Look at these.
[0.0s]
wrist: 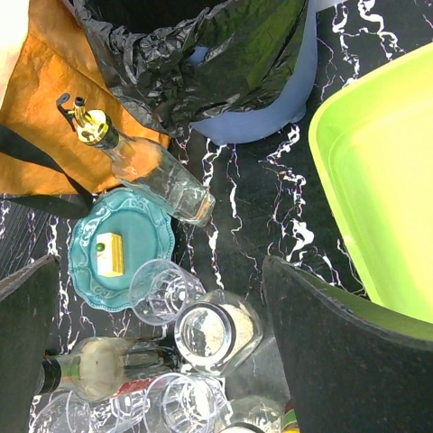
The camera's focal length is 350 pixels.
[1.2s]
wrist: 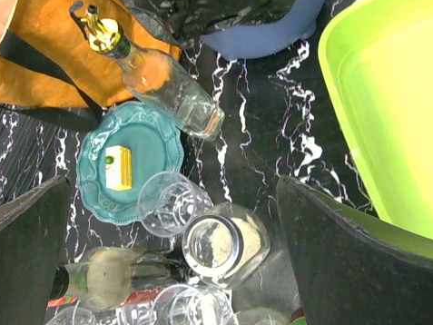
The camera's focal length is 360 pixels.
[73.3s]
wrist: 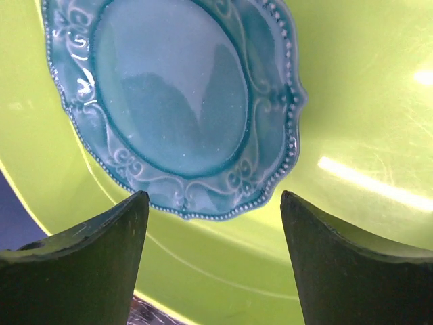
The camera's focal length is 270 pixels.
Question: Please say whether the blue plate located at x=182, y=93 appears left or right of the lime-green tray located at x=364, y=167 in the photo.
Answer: left

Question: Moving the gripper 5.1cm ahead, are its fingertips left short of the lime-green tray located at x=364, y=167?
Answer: no

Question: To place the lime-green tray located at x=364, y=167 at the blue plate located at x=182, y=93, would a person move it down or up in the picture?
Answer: up

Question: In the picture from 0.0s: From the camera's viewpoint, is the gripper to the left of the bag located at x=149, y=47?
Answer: no

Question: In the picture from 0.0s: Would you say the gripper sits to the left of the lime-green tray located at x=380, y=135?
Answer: yes

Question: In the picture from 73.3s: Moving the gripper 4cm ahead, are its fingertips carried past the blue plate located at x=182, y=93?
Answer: no

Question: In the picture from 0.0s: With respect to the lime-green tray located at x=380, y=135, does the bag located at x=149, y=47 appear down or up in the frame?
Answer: up

